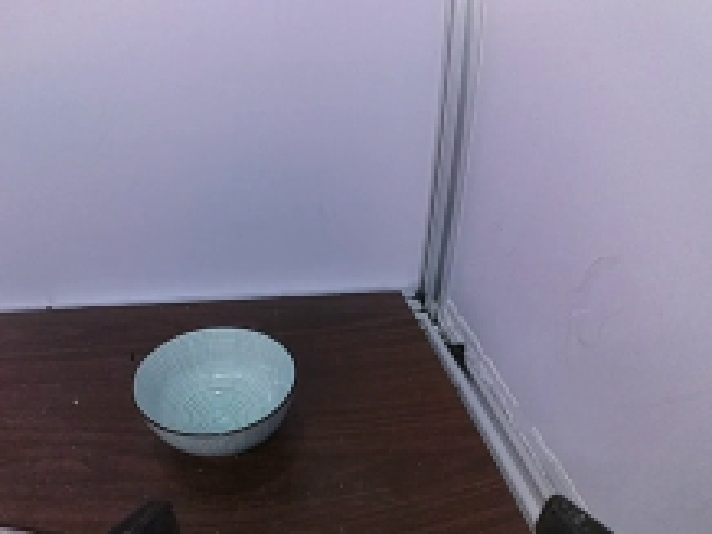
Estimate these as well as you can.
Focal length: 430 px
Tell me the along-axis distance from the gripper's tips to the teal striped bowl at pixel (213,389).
approx. 18.9 cm
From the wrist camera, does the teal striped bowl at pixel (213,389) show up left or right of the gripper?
left
